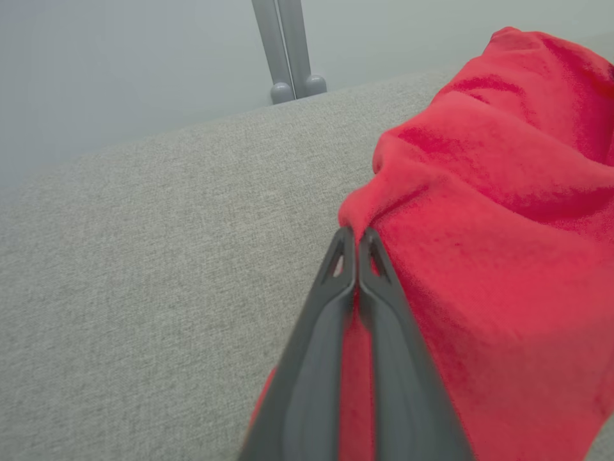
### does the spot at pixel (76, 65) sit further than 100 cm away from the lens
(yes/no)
no

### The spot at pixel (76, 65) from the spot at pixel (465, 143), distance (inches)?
Straight line: 22.7 in.

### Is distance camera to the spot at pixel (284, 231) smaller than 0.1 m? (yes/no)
no

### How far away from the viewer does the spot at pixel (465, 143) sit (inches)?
5.2 in or so.

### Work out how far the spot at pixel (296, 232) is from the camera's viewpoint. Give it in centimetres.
About 18.3 cm from the camera.

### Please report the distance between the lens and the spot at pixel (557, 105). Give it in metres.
That's 0.199 m.

